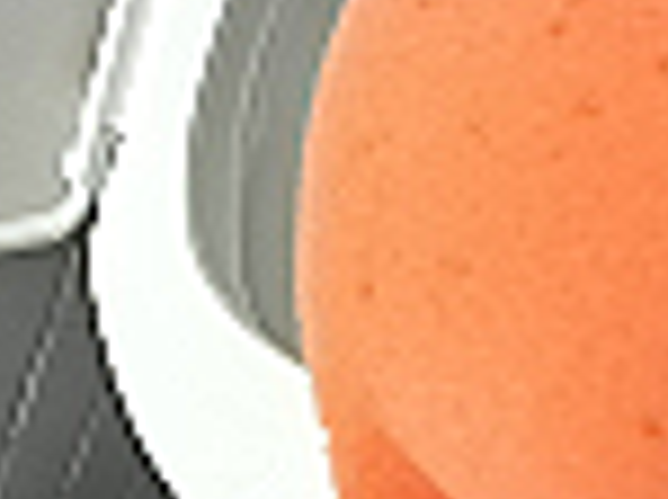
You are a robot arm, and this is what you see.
Estimate how far point [40, 298] lies from point [31, 423] in the physical scene. Reply in plain English.
Looks like 156 millimetres.

Estimate how far point [13, 343] lies from point [102, 57] in the physical scene. Reply in plain English.
Looks like 471 millimetres.

Estimate how far point [40, 271] lies from point [66, 93] in the physical scene. Reply in plain English.
Looks like 384 millimetres.

